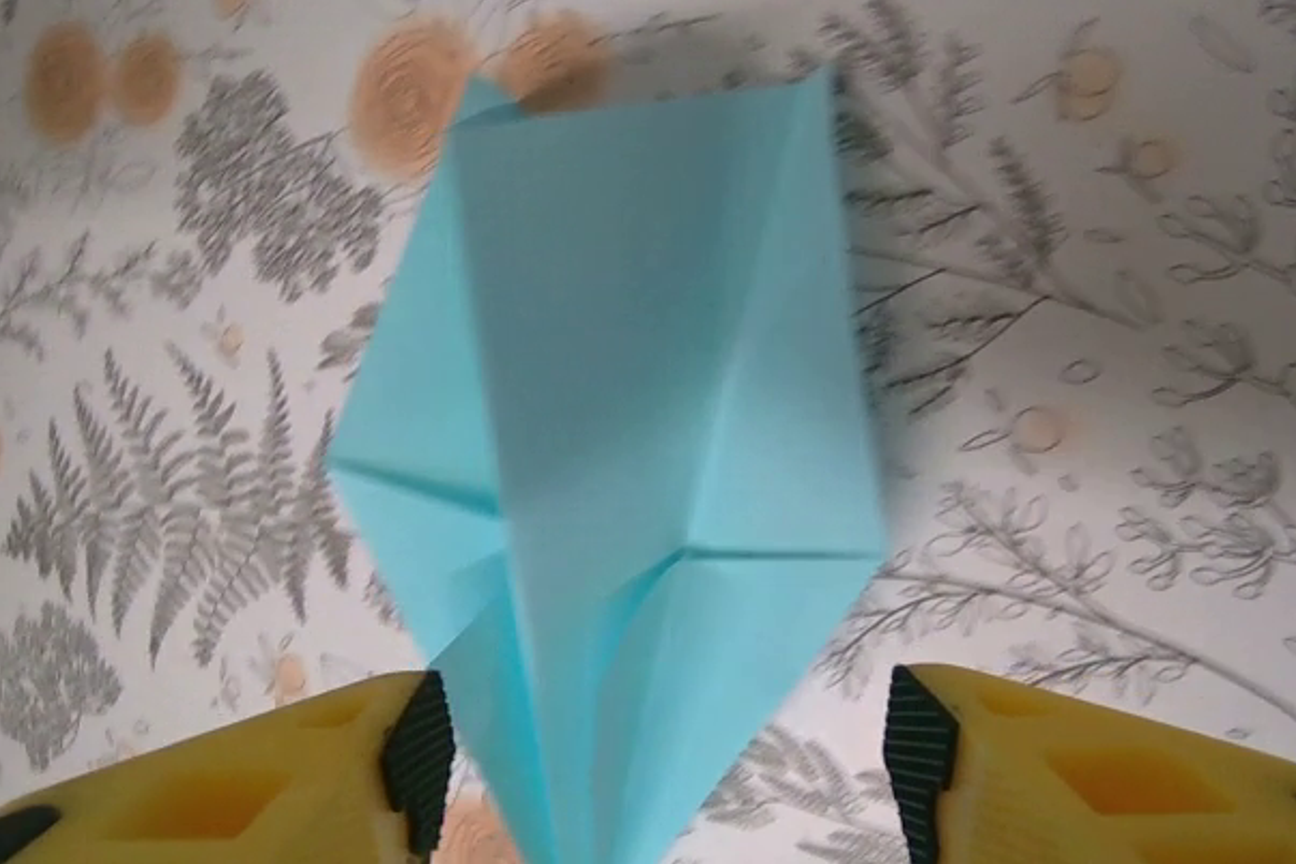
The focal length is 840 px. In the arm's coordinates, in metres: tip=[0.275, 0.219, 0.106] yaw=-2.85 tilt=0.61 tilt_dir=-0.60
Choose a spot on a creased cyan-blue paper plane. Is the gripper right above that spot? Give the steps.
Creased cyan-blue paper plane: pixel (602, 461)
Spot straight below the gripper: (834, 567)
Offset right in the image ≈ -0.042 m
Offset up in the image ≈ 0.023 m
Image right, in the arm's axes = (cos(yaw), sin(yaw)) = (cos(-2.85), sin(-2.85)) = (-0.958, -0.287)
Image up, in the arm's axes = (-sin(yaw), cos(yaw)) = (0.287, -0.958)
Move = offset right × image right + offset up × image up = -0.042 × (-0.958, -0.287) + 0.023 × (0.287, -0.958) = (0.047, -0.010) m
Target = tip + move = (0.275, 0.219) + (0.047, -0.010) = (0.322, 0.209) m
Distance to move = √(0.047² + (-0.010)²) = 0.048 m
Lined up (within 0.02 m)? 0.048 ≥ 0.02, so no
